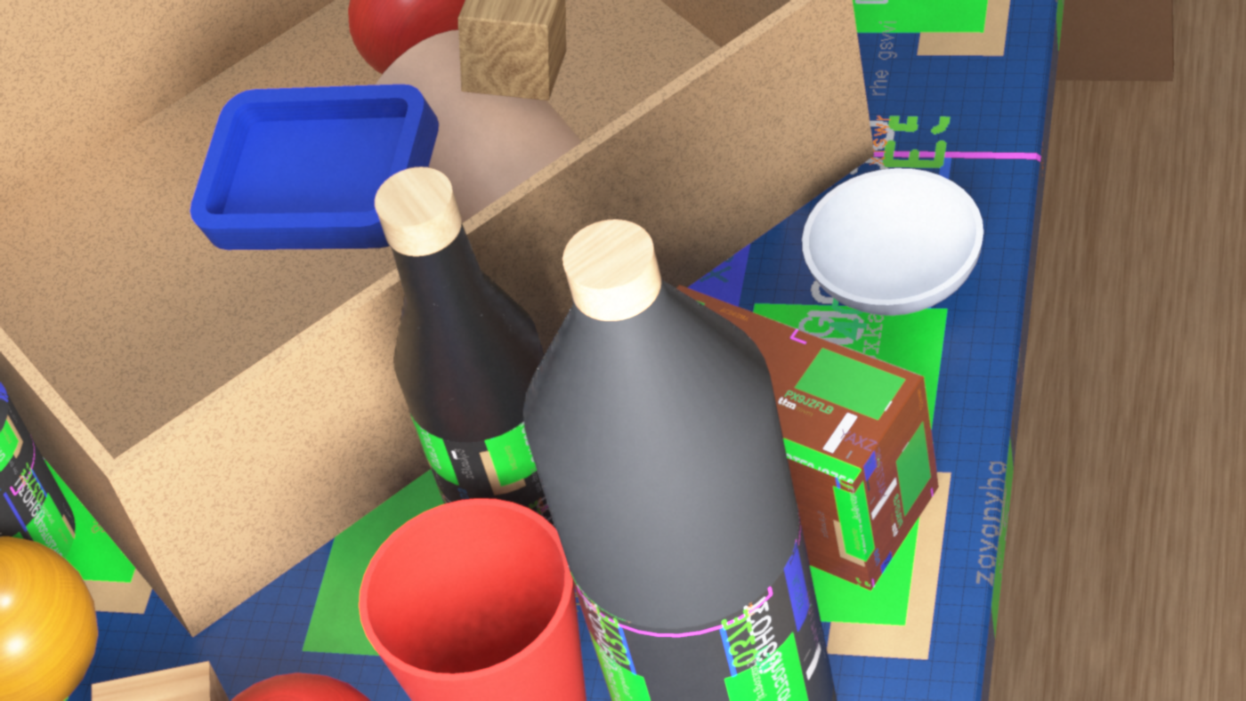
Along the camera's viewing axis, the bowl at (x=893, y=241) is 1.28 m out.
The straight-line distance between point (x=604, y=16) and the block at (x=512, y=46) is 0.17 m.
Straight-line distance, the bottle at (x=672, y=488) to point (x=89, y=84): 0.57 m.
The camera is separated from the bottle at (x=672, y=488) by 0.92 m.
